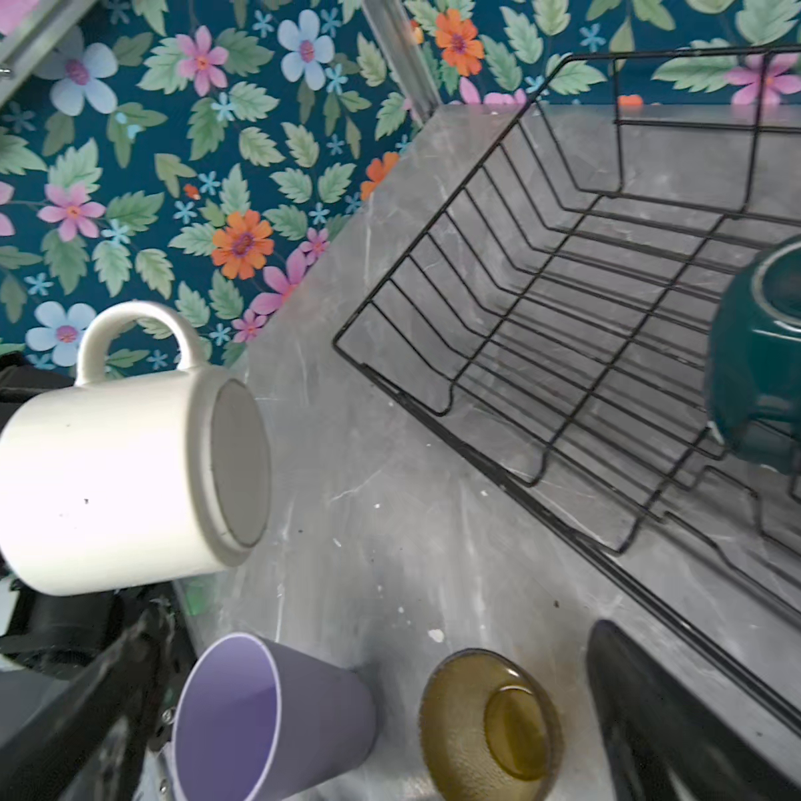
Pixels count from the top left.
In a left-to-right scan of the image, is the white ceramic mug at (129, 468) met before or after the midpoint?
before
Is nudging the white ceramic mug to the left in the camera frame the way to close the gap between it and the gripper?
no
